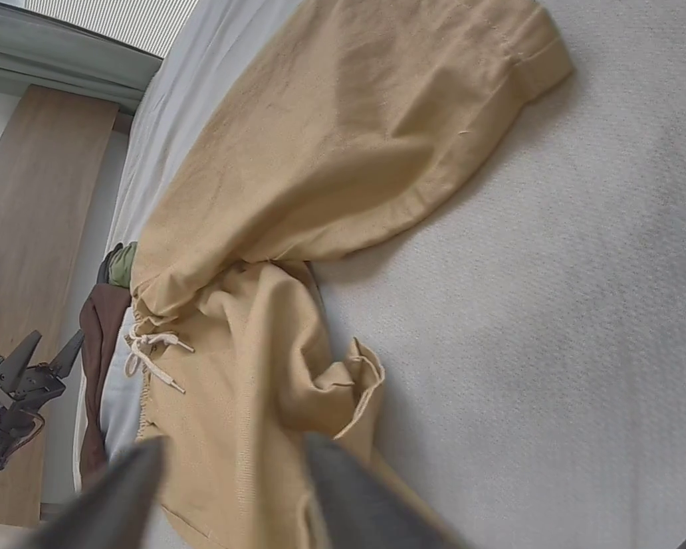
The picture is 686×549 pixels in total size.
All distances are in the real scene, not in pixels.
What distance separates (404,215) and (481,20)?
0.090m

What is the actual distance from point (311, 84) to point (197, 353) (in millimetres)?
250

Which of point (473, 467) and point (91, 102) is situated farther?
point (91, 102)

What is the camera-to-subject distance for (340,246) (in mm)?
176

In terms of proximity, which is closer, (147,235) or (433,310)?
(433,310)

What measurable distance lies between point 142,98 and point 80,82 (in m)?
0.253

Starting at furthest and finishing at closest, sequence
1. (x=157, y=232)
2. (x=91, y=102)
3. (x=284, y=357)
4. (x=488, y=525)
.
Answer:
(x=91, y=102) → (x=157, y=232) → (x=284, y=357) → (x=488, y=525)

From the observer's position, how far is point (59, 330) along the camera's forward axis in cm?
74.8

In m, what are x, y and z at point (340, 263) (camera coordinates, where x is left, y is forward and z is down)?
(0.001, 0.190, -0.006)

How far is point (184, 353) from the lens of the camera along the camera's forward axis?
0.314m

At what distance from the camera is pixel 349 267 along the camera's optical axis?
184 millimetres

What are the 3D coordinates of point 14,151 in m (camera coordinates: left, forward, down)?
(1.067, 0.761, -0.422)

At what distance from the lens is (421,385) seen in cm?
14.2

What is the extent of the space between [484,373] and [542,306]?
31 mm

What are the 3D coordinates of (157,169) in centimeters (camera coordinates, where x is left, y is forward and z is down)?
(33.1, 55.3, -19.7)

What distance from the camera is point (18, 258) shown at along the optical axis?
0.710 metres

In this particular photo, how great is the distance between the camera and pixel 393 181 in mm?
163

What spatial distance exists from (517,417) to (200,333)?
263 mm

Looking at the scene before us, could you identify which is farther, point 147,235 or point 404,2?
point 147,235

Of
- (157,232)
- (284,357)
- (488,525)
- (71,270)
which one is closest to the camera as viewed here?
(488,525)

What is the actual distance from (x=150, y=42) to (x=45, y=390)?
4.149ft

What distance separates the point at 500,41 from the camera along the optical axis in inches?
4.61

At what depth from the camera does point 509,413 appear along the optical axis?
0.379 ft
